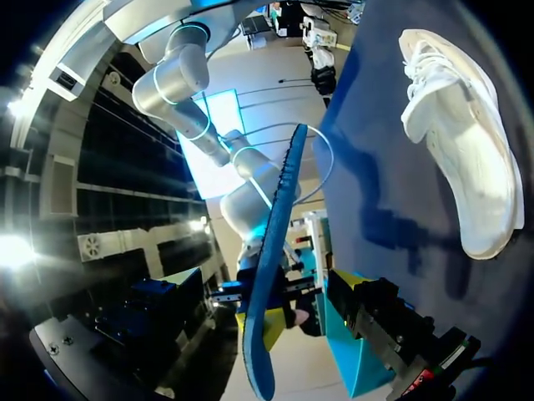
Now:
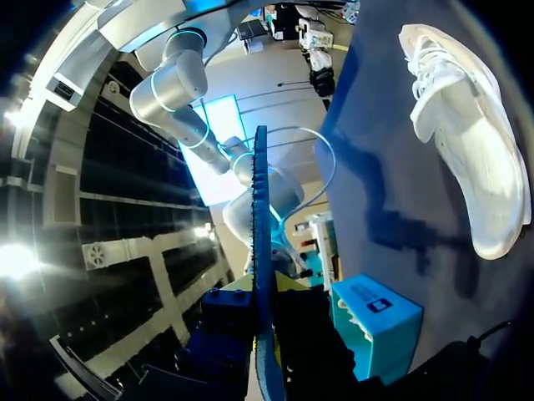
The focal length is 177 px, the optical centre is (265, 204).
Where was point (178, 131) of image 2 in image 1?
[179, 123]
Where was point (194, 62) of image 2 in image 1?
[197, 56]
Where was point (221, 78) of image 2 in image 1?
[223, 73]
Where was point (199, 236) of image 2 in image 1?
[195, 229]
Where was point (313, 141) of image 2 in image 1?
[311, 139]
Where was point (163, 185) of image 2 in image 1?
[161, 177]
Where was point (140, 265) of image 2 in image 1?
[135, 257]
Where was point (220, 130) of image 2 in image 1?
[221, 124]
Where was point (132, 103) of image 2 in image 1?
[134, 95]
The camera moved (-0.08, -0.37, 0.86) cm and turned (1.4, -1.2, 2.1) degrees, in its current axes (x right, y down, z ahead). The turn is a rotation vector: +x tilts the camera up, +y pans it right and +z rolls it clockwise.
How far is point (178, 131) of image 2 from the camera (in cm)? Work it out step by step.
In image 1: (179, 123)
Lens distortion: too large to triangulate
Estimated depth ≈ 38.0 cm
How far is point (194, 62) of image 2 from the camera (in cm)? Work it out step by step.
In image 1: (197, 56)
Lens distortion: too large to triangulate
Estimated depth ≈ 27.3 cm
